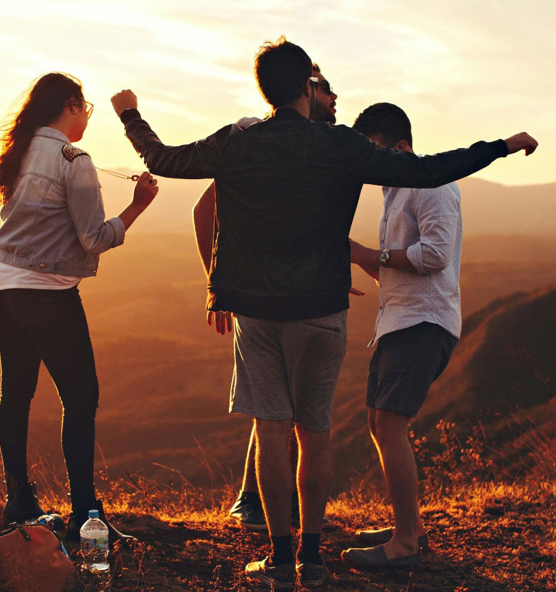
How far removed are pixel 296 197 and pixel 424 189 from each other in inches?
29.1

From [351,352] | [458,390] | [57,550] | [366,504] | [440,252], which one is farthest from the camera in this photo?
[351,352]

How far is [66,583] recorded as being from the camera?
288 centimetres

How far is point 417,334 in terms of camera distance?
3.64m

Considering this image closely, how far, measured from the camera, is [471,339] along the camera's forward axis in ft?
81.6

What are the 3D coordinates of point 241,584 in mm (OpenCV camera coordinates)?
(-153, 1212, 3394)

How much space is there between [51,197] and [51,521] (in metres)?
1.50

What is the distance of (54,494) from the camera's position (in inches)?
198

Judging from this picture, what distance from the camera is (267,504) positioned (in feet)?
11.0

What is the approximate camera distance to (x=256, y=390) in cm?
329

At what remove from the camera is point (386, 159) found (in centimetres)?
313

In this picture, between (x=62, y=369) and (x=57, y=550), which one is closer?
(x=57, y=550)

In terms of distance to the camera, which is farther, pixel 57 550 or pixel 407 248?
pixel 407 248

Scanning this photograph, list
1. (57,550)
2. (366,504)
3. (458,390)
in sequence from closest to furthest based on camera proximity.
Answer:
(57,550) → (366,504) → (458,390)

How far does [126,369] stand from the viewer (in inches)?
1684

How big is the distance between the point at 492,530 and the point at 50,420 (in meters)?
28.0

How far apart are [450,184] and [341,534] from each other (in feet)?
6.33

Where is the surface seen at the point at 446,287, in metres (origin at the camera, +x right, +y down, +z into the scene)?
(0.75, -0.04, 3.66)

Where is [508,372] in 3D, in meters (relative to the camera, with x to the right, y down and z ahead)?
(6.13, 2.04, 22.09)

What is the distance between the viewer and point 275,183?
3.13 metres

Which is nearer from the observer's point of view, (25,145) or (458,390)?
(25,145)

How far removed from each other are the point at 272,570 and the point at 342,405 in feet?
80.0

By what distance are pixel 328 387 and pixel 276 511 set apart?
0.56 metres
